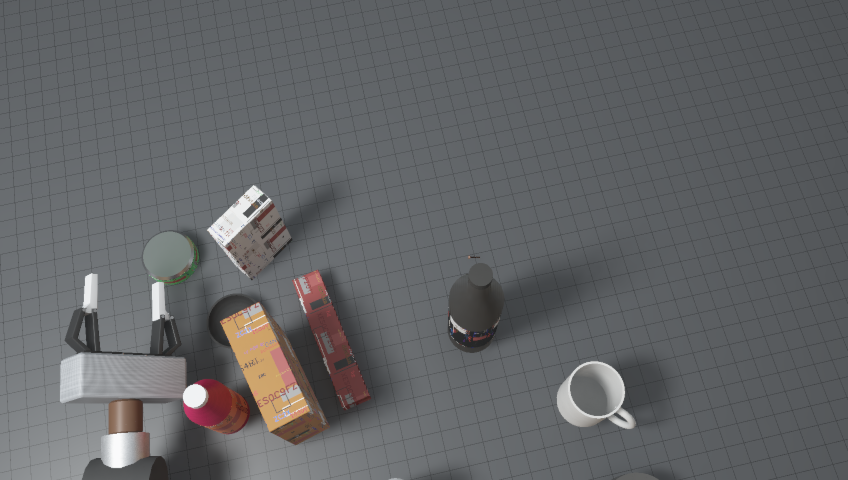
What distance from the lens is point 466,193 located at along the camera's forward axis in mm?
1345

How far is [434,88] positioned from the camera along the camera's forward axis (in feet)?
4.632

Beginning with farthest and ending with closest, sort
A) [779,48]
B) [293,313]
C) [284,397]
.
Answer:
[779,48]
[293,313]
[284,397]

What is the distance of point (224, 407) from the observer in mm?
1100

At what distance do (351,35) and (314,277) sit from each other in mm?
472

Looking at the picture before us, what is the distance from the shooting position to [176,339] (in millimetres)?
1174

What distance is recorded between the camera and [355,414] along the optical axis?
1.227 m

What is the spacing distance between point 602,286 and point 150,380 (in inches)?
27.61

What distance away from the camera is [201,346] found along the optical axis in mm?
1266

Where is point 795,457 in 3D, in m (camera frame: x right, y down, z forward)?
(0.556, 0.326, 1.195)

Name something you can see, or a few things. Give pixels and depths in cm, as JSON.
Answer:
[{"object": "box", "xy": [251, 232], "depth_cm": 117.5}]

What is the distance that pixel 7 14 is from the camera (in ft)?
4.853

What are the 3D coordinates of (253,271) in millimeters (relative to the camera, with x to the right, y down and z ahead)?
(-273, 50, 1278)

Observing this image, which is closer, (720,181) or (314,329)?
(314,329)

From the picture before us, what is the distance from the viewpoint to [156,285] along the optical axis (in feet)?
3.878

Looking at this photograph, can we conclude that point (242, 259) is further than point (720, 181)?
No

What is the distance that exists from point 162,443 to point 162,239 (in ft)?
1.051

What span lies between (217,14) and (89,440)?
30.54 inches
